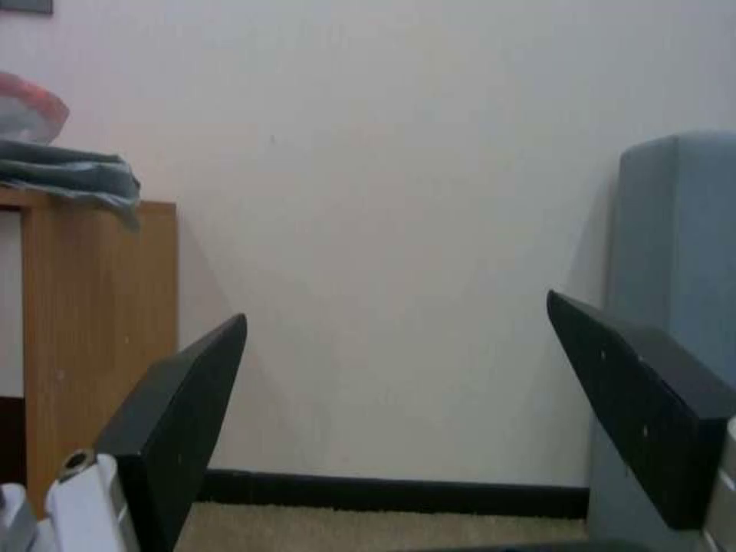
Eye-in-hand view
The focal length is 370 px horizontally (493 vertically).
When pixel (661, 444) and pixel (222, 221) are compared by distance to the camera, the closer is pixel (661, 444).
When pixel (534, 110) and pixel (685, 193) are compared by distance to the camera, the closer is pixel (685, 193).
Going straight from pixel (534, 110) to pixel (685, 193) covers 25.5 cm.
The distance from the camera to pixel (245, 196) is 68.9 cm.
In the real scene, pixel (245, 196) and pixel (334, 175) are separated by 16.8 cm, point to point.
